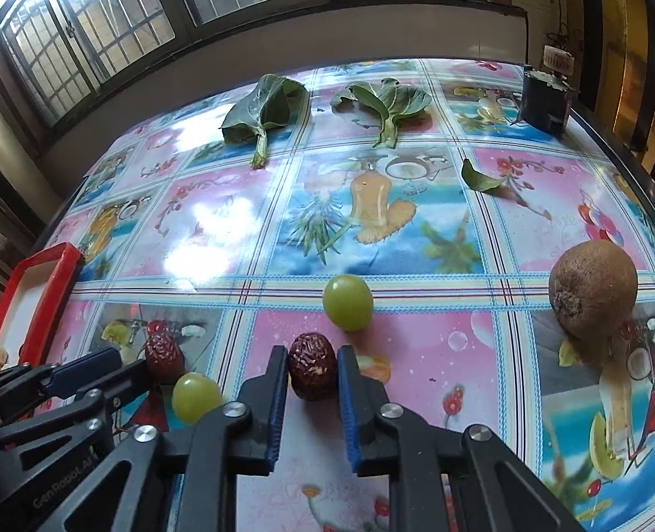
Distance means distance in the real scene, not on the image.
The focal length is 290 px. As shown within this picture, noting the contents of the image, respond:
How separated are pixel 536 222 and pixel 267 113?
11.08 inches

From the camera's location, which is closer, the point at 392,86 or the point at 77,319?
the point at 77,319

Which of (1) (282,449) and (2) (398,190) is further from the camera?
(2) (398,190)

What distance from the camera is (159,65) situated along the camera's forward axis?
2.899 ft

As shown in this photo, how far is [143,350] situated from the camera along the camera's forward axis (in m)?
0.154

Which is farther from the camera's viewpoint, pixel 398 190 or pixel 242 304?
pixel 398 190

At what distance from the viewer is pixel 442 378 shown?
11.6 cm

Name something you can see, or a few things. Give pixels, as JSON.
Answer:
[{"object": "dark box", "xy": [545, 96]}, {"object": "brown kiwi", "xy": [592, 291]}]

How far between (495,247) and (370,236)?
7.6 centimetres

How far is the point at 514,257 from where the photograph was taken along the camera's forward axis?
143 millimetres

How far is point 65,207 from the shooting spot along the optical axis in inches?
14.42

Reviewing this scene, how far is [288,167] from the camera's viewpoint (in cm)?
23.6

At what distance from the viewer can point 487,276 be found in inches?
5.53

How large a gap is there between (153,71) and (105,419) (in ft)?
4.596

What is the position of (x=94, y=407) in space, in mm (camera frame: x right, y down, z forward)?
(-94, 56, 80)

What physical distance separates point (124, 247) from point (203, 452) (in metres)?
0.244

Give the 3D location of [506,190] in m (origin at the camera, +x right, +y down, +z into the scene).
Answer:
(0.127, -0.055, 0.175)

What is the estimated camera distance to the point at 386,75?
304 mm
